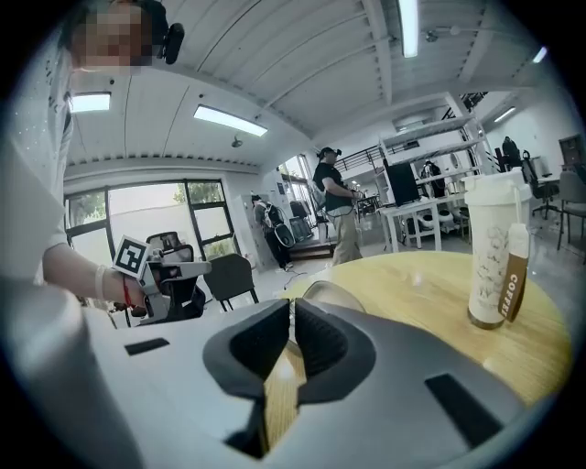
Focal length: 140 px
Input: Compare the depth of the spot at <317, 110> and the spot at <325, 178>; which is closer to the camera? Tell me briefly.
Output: The nearer one is the spot at <325, 178>.
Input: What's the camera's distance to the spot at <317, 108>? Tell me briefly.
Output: Estimated at 2.07 metres.
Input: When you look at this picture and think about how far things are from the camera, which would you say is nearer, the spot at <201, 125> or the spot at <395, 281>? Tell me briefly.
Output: Going with the spot at <395, 281>.
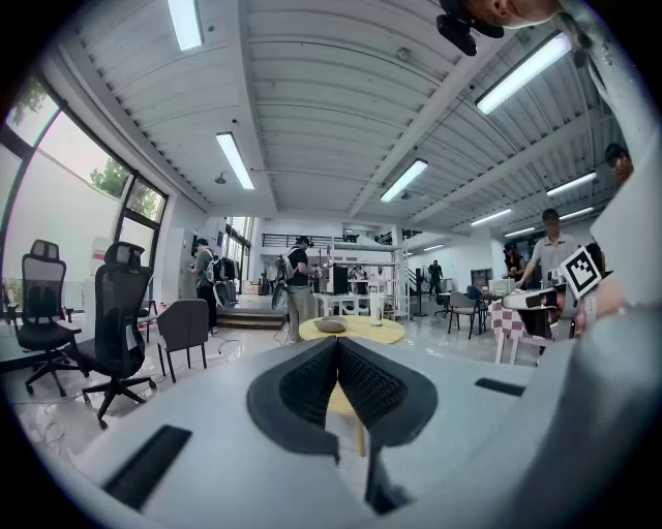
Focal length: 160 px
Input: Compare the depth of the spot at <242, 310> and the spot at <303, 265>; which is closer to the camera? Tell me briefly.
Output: The nearer one is the spot at <303, 265>.
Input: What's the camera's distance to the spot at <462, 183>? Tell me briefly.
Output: Estimated at 2.43 metres.
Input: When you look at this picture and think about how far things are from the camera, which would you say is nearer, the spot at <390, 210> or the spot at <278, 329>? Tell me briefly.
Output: Going with the spot at <278, 329>.
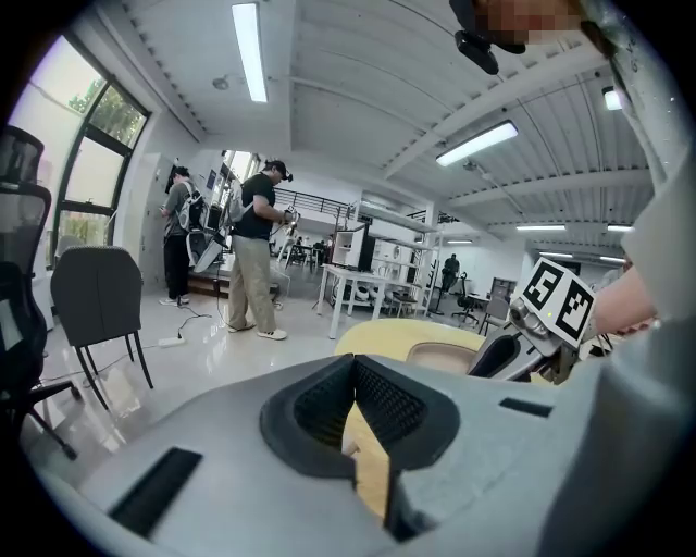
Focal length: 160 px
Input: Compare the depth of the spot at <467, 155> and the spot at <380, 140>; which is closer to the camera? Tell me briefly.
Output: The nearer one is the spot at <467, 155>.
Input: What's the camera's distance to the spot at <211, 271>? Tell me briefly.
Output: Estimated at 2.47 metres.
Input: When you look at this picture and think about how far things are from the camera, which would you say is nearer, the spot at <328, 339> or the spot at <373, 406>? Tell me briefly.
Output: Going with the spot at <373, 406>.
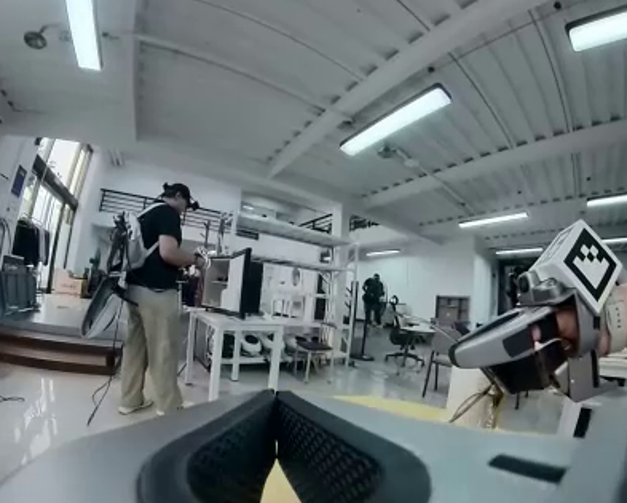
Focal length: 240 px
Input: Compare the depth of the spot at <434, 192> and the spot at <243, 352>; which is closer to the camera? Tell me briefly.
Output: The nearer one is the spot at <243, 352>.
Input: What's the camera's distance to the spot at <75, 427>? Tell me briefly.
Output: Estimated at 0.78 metres.
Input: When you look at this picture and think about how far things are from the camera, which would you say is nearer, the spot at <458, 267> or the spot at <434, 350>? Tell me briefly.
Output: Going with the spot at <434, 350>.
